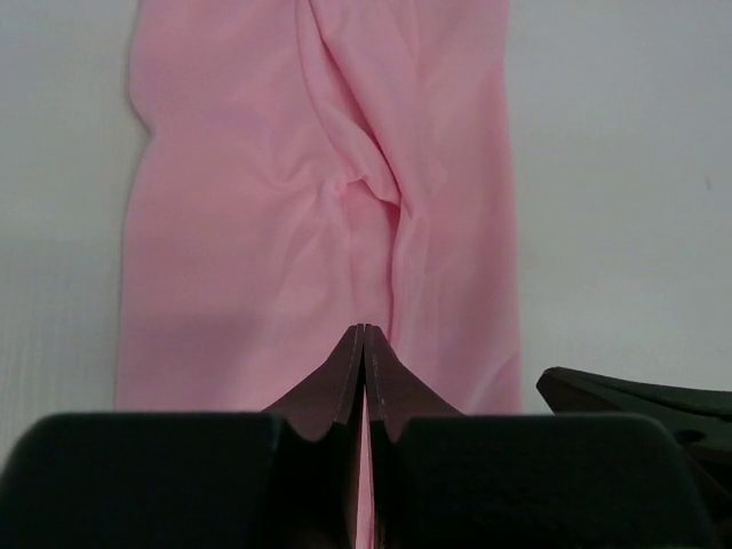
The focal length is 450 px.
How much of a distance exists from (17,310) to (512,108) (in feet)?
0.98

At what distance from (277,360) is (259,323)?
0.02 meters

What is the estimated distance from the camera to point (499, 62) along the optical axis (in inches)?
11.61

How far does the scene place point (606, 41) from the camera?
34.3cm

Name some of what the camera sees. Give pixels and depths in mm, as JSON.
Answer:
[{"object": "small bunched wrinkle", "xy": [368, 189], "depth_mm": 248}]

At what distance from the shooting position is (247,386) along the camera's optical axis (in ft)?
0.70

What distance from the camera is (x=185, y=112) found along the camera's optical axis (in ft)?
0.71

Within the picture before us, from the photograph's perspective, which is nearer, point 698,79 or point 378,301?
point 378,301

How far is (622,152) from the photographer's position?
0.33m

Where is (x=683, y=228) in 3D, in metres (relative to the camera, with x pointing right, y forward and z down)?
(0.245, 0.346, -0.042)

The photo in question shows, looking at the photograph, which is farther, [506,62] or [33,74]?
[506,62]

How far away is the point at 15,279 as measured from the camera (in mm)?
191

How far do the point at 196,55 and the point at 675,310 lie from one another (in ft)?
1.18

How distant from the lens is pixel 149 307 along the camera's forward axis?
8.07 inches

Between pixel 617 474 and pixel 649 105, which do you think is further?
pixel 649 105

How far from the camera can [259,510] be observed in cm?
2.9

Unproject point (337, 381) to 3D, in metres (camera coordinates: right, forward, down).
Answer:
(-0.006, 0.094, 0.021)

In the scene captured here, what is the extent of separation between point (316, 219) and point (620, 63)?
0.936ft
